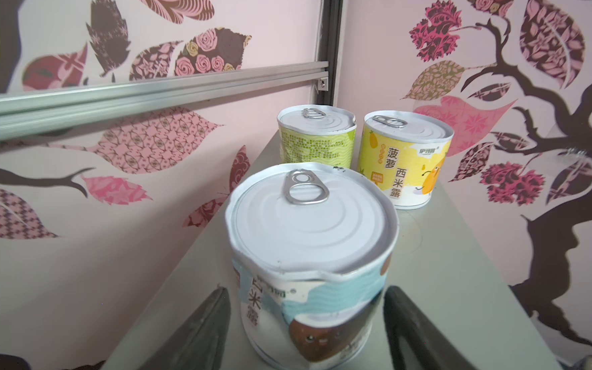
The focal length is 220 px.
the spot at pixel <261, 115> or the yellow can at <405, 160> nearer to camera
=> the yellow can at <405, 160>
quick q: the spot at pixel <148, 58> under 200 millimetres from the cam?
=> no
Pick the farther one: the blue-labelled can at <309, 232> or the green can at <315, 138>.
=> the green can
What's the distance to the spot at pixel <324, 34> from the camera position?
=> about 47.6 centimetres
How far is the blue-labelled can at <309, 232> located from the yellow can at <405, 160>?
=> about 12.5 centimetres
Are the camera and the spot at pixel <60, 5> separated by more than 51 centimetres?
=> no
